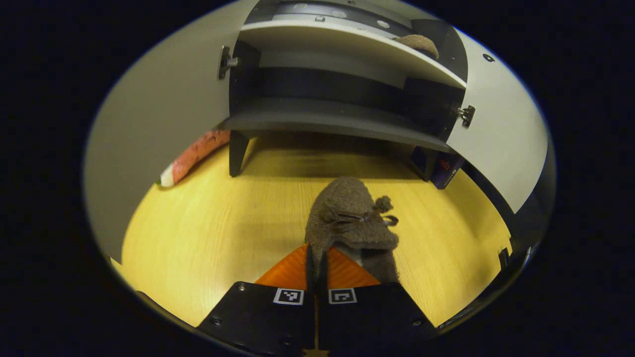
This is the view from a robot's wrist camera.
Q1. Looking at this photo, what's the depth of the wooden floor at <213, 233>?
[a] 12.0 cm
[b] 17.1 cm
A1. b

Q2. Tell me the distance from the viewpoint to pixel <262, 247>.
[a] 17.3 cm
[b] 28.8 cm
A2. a

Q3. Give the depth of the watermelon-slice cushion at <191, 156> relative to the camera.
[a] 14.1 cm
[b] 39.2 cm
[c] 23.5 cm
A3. c

